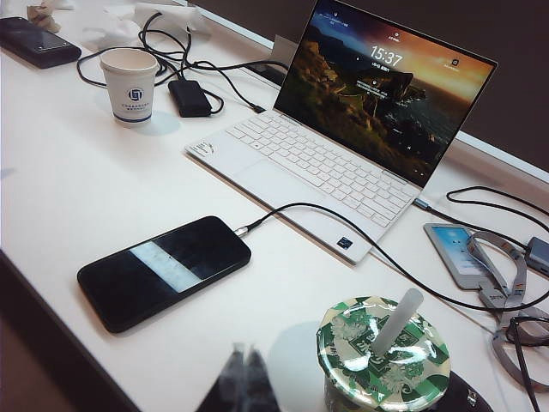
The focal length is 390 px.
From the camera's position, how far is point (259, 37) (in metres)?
0.960

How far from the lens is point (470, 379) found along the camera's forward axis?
1.238ft

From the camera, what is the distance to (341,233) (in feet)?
1.607

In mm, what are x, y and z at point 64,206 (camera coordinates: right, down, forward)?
(-245, 2, 447)

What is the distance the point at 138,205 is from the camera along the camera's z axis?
0.470 metres

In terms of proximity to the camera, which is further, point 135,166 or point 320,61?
point 320,61

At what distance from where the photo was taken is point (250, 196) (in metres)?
0.521

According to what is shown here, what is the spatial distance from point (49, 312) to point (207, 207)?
7.96 inches

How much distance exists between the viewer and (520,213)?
0.603m

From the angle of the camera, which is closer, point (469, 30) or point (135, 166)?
point (135, 166)

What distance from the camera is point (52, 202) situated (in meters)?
0.447

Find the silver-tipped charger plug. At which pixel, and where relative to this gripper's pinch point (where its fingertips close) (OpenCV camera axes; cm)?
[242,228], offset (-3.5, -0.8, 36.9)

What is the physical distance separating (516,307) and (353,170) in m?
0.278

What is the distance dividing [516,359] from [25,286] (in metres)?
0.488

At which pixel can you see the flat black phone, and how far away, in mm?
[165, 270], 395 mm

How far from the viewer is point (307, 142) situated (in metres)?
0.638

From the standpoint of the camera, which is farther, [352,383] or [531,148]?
[531,148]

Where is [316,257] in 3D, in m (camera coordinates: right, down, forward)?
(0.043, 0.062, 0.461)

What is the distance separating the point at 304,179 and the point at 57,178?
0.317 meters
